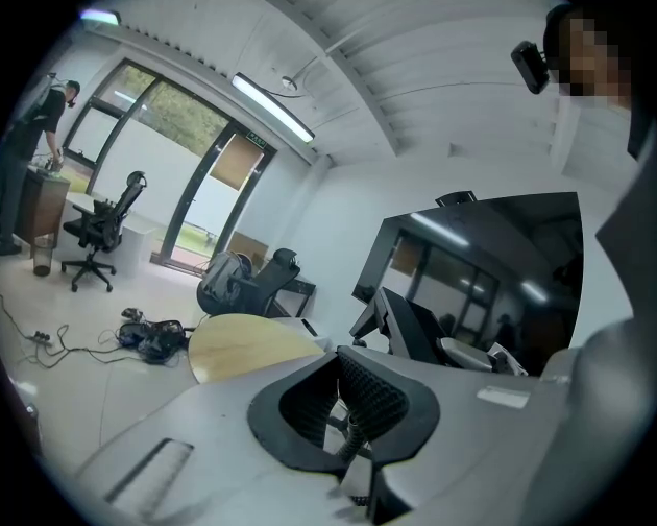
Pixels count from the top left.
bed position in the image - Not in the image.
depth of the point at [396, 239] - 38.5 in.
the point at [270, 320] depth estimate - 30.9 in.
